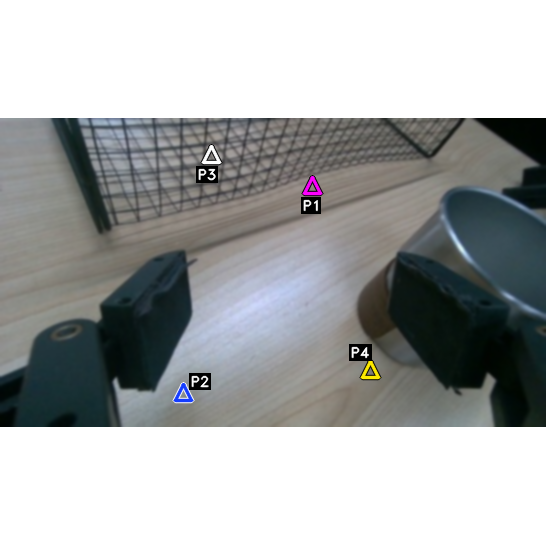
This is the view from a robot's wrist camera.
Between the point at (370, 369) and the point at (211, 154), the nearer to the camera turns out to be the point at (370, 369).
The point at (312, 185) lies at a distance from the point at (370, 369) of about 163 millimeters.
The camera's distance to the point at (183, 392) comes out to 136 millimeters.
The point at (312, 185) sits 252 millimeters from the camera.
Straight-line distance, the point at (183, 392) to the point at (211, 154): 192 millimeters.
